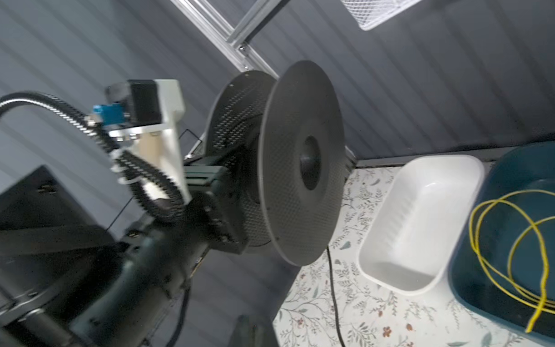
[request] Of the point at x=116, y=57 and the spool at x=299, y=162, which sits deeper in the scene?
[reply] I'd go with the point at x=116, y=57.
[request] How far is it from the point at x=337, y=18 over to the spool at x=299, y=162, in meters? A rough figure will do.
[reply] Somewhere around 0.37 m.
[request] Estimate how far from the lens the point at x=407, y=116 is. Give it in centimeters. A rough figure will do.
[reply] About 67 cm.
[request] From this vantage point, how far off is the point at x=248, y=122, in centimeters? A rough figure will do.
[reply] Maybe 32 cm.
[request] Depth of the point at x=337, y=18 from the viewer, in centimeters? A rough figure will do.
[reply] I'd say 55 cm.
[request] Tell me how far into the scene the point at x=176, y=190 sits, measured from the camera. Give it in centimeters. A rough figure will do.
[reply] It's about 21 cm away.
